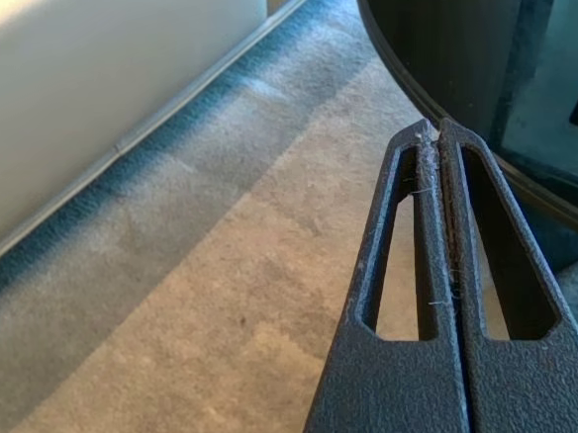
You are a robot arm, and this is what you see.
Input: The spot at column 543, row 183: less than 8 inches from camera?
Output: No
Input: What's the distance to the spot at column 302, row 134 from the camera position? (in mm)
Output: 1176
